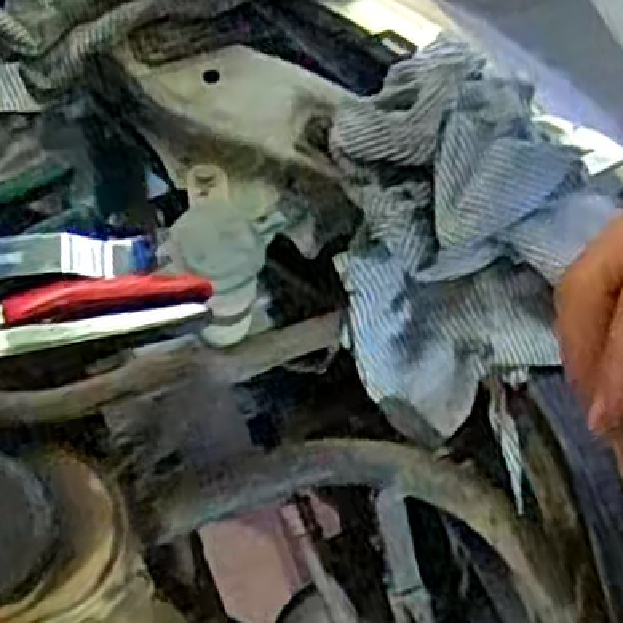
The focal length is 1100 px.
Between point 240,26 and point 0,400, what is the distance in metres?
0.249

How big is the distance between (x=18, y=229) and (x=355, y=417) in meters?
0.207

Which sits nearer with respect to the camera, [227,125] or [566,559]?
[566,559]

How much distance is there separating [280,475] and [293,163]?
16.7 cm

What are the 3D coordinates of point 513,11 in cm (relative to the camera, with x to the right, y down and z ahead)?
(31.1, -46.2, 171.3)

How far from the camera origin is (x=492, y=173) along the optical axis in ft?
1.790

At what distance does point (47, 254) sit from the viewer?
0.527 meters

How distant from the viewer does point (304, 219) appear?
58.6 centimetres

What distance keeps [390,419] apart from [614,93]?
1351mm

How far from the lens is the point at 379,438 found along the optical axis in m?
0.607

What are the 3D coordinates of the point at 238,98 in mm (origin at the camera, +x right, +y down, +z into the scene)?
(-40, -118, 604)

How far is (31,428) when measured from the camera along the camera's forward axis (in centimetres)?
51.1

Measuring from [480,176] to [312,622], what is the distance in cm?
52.1

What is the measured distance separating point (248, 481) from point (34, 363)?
14.4 cm

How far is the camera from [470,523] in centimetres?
57.6

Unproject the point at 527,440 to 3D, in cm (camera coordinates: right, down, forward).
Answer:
(10.3, 6.1, 54.8)

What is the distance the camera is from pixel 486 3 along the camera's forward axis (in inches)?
66.03

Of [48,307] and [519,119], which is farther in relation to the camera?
[519,119]

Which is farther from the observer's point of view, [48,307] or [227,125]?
[227,125]

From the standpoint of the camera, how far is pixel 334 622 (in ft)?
2.983

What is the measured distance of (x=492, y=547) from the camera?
573 millimetres
